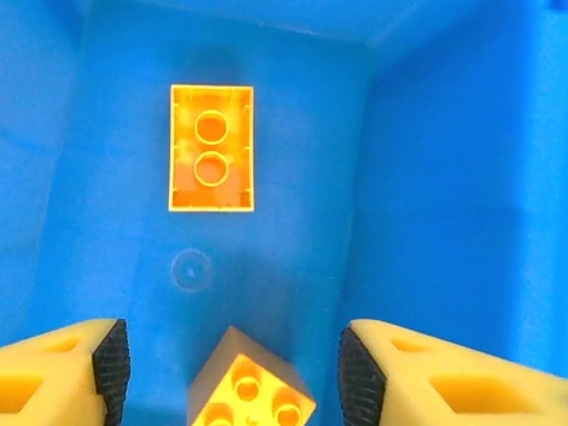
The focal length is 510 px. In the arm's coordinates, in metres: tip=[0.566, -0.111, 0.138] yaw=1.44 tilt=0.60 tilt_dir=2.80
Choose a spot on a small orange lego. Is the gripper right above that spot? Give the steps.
Small orange lego: pixel (251, 411)
Spot straight below the gripper: (196, 279)
Offset right in the picture ≈ 0.015 m
Offset up in the picture ≈ -0.039 m
Picture right, in the arm's axes = (cos(yaw), sin(yaw)) = (cos(1.44), sin(1.44)) = (0.130, 0.991)
Picture up, in the arm's axes = (-sin(yaw), cos(yaw)) = (-0.991, 0.130)
Move = offset right · picture right + offset up · picture up = 0.015 · (0.130, 0.991) + (-0.039) · (-0.991, 0.130) = (0.041, 0.010) m
New position = tip + move = (0.566, -0.111) + (0.041, 0.010) = (0.607, -0.101) m
Length of the move = √(0.041² + 0.010²) = 0.042 m
Lined up (within 0.02 m)? 0.042 ≥ 0.02, so no
